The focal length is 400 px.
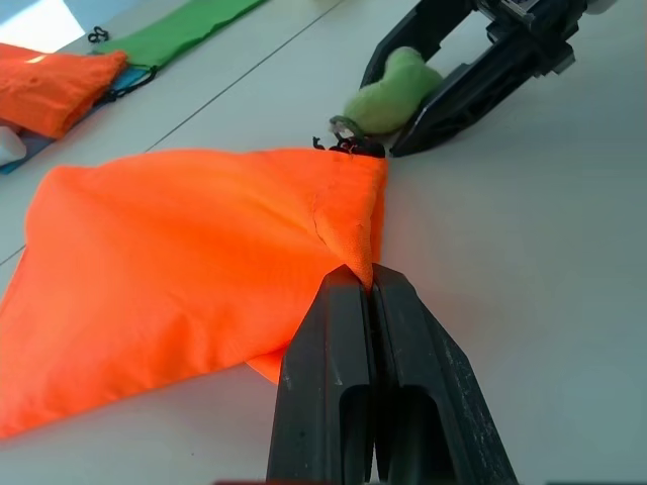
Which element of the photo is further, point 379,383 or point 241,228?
point 241,228

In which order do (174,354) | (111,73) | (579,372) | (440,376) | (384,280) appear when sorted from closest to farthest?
(440,376)
(384,280)
(579,372)
(174,354)
(111,73)

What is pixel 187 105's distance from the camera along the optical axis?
31.2 centimetres

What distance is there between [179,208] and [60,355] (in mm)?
72

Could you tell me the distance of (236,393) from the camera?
0.445 ft

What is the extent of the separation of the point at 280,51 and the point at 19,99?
0.21 metres

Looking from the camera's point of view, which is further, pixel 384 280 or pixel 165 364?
pixel 165 364

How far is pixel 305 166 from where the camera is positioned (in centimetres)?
17.5

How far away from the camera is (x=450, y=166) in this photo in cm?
18.0

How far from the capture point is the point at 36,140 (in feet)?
1.09

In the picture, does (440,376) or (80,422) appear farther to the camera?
(80,422)

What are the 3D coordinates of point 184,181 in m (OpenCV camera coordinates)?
(-0.064, -0.029, 0.184)

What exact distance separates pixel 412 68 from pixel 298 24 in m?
0.21

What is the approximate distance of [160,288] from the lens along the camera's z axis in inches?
5.85

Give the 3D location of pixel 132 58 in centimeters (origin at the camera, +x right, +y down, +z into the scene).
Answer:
(-19.7, -19.2, 40.8)

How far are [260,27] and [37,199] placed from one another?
0.888ft

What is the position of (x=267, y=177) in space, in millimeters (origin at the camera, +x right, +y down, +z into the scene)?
(-23, -28, 166)

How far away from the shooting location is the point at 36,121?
0.32m

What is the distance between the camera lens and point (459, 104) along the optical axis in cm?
18.0

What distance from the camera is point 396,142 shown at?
0.20m

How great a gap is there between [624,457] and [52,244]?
228mm

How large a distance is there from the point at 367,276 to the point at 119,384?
11.1 cm

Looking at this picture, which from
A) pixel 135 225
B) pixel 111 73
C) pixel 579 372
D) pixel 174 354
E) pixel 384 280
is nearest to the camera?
pixel 384 280
